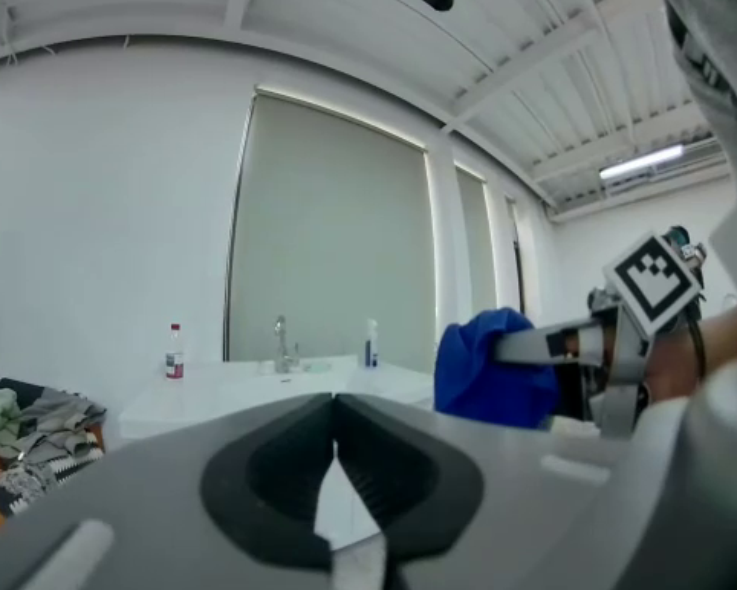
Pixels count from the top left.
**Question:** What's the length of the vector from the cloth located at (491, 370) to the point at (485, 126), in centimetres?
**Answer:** 287.2 cm

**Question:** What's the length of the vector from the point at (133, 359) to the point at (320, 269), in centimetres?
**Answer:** 105.0 cm

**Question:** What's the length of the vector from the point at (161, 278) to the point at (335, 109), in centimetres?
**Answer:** 164.6 cm

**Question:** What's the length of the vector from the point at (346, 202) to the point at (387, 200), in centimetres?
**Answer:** 36.4 cm

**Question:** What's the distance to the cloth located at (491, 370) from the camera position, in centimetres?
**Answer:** 21.1 cm

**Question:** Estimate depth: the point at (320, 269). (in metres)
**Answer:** 1.323 m

